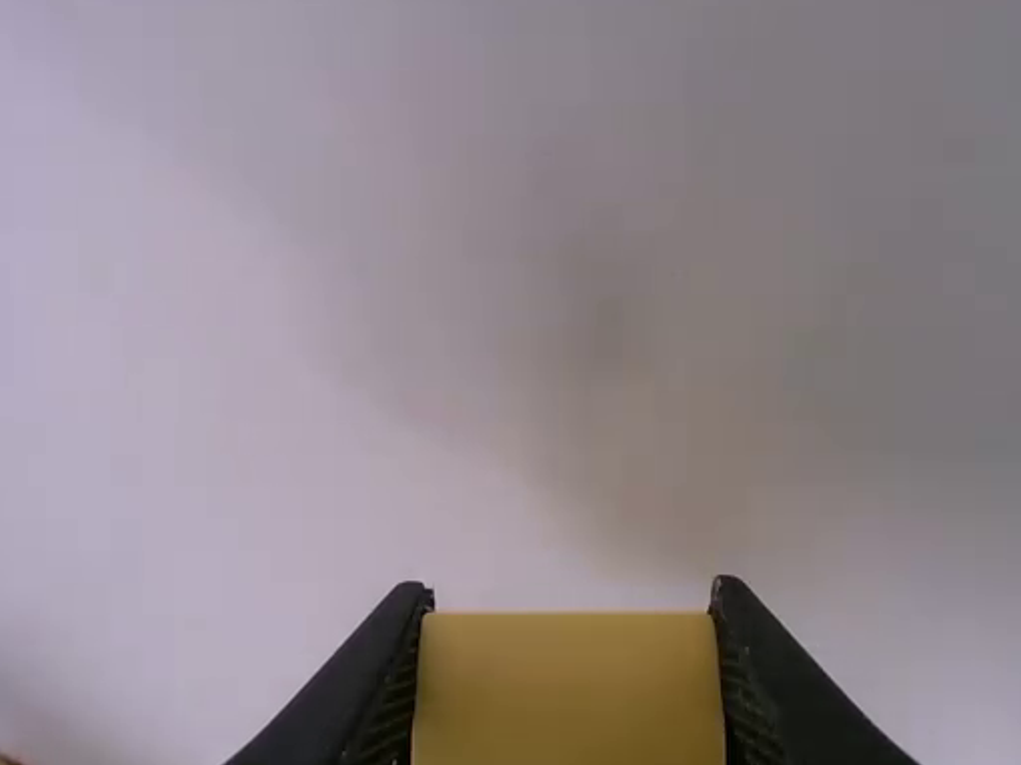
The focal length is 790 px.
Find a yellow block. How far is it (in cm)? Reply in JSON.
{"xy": [543, 707], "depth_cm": 7.9}
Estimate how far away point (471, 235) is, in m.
0.115
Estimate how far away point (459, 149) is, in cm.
10.7
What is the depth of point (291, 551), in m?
0.189
